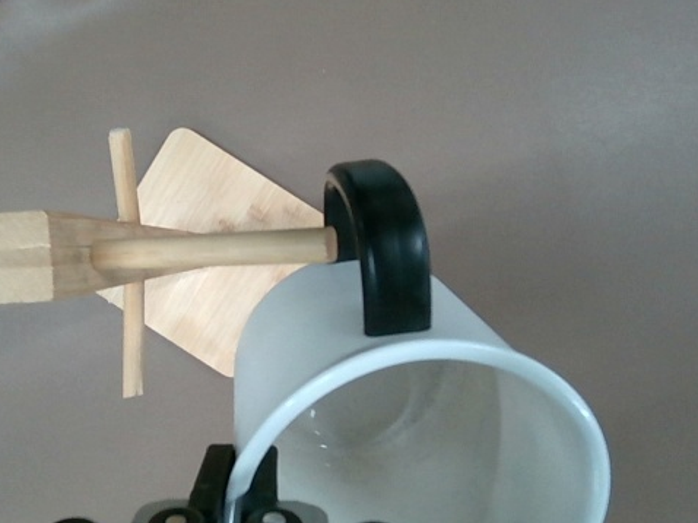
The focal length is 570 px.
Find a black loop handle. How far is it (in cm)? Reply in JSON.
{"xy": [373, 211], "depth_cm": 13.2}
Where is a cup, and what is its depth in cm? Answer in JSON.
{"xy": [437, 434], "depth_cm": 21.2}
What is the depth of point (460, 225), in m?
0.480
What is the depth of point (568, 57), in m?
0.467
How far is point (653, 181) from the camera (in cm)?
47.1
